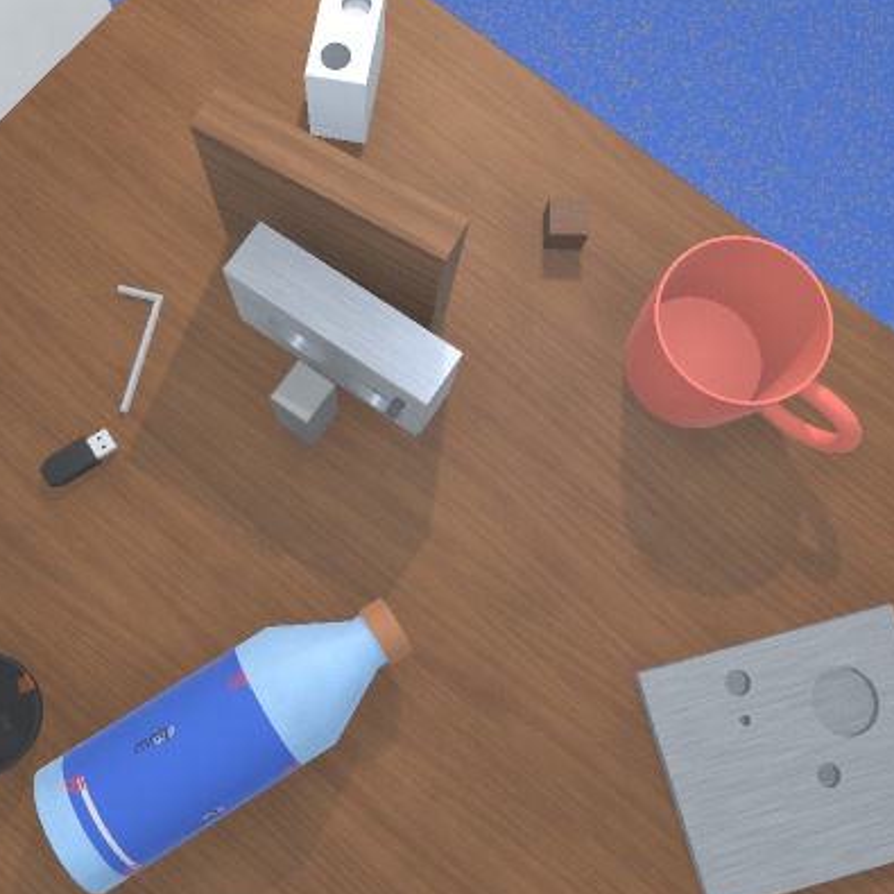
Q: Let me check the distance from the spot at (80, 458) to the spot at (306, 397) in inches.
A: 5
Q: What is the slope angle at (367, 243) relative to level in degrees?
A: 90
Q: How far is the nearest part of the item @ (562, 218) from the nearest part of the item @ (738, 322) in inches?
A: 2
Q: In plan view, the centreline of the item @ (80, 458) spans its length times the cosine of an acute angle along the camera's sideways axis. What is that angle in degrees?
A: 34
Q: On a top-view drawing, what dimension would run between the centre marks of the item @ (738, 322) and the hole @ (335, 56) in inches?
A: 10
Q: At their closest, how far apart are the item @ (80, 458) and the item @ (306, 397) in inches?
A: 3
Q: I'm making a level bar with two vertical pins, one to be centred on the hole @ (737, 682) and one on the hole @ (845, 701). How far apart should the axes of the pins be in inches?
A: 2
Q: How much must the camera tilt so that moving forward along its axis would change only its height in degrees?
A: 12
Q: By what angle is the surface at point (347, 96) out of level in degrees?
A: 90
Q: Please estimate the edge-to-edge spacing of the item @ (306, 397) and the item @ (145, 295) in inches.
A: 3
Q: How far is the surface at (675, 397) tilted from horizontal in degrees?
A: 86
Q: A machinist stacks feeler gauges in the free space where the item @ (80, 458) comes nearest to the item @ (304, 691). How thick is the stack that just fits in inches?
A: 5
